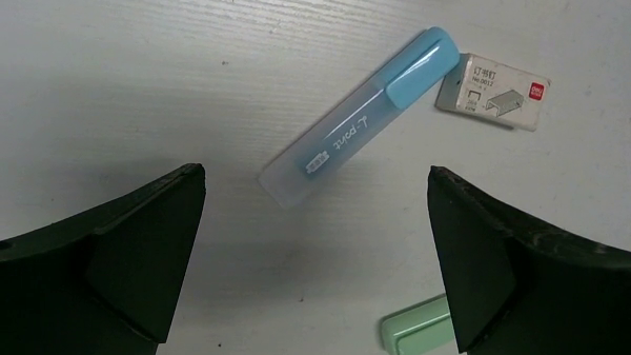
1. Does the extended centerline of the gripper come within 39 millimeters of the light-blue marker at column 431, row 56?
nope
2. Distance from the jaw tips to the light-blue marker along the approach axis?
approx. 74 millimeters
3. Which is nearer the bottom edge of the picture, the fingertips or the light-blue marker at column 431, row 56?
the fingertips
